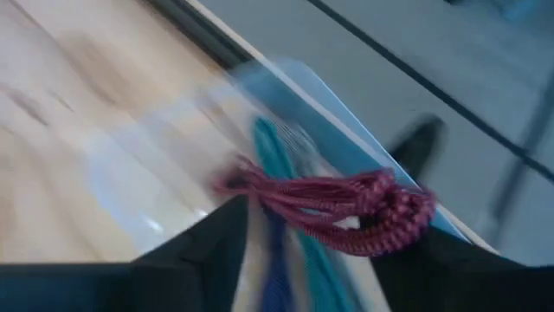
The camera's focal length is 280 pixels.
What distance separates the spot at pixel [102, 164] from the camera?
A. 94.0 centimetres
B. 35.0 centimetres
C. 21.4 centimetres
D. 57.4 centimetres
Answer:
C
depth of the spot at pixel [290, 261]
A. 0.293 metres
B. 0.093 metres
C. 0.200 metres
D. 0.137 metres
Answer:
C
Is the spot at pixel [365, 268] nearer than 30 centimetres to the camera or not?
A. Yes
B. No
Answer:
A
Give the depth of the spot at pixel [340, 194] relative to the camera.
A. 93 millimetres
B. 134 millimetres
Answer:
A
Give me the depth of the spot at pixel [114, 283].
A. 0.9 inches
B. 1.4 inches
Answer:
B
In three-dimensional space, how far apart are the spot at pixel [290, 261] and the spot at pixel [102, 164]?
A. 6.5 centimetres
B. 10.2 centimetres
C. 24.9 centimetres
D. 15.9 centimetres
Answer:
D
